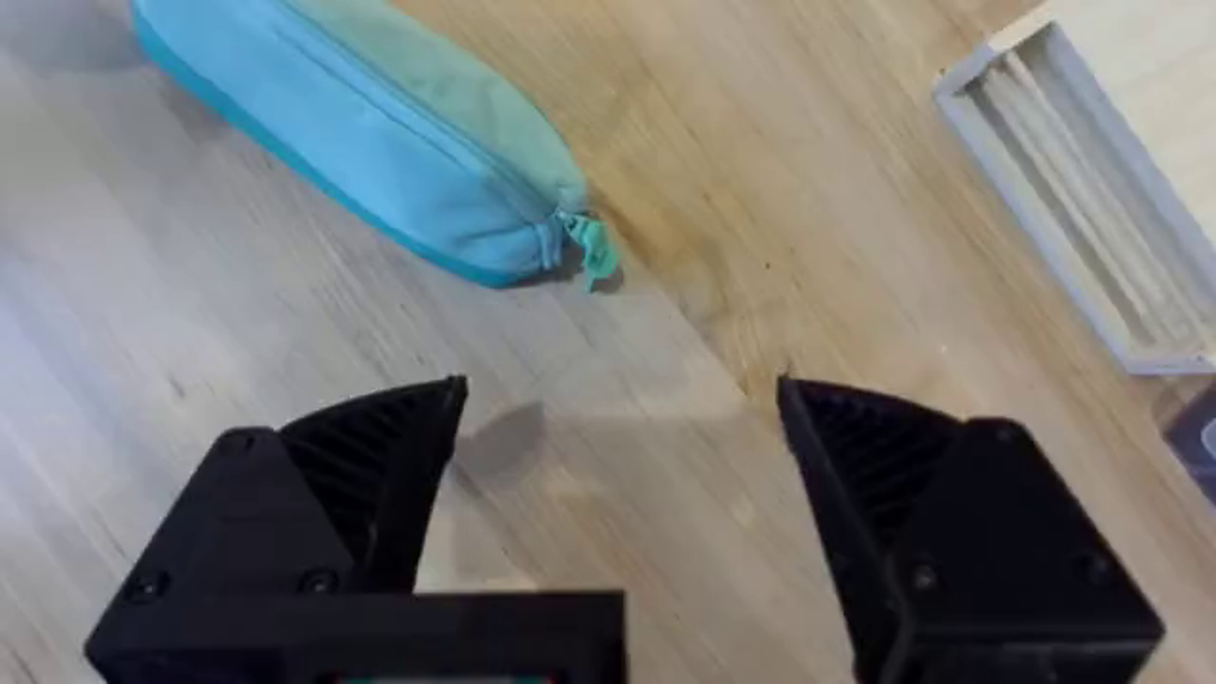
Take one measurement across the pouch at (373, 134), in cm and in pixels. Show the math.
Real size ≈ 8.7 cm
Edges: (330, 197), (441, 38)
Size in pixels = sqrt((441 - 330)^2 + (197 - 38)^2) = 194 px
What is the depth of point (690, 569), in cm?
33.9
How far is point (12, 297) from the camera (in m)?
0.323
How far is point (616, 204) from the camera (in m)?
0.350
